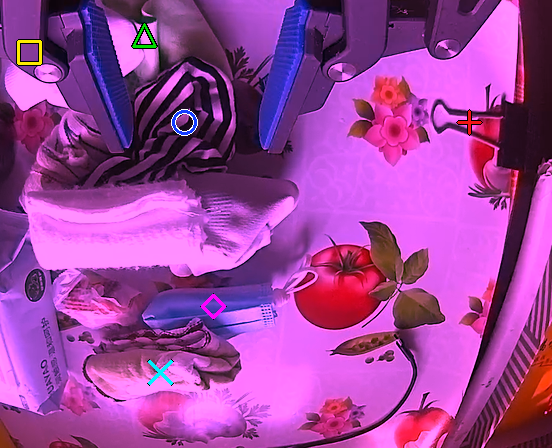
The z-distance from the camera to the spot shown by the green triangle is 0.17 m.
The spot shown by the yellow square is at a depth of 0.06 m.
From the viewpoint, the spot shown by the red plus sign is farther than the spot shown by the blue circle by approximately 0.04 m.
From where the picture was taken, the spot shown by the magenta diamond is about 0.23 m away.
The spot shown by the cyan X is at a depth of 0.20 m.
